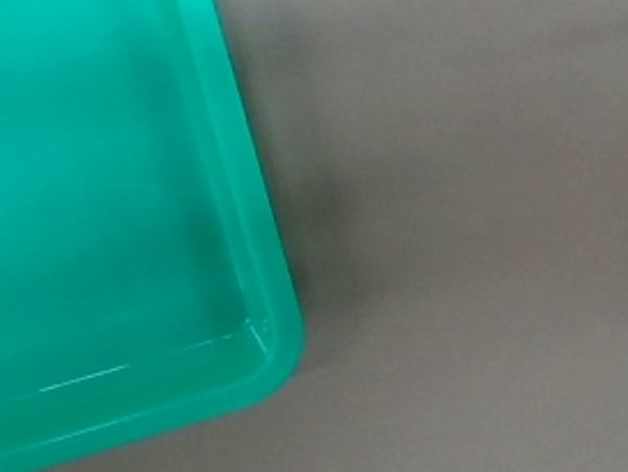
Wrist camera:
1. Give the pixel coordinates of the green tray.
(261, 261)
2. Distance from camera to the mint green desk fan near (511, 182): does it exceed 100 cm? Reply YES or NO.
not in the image
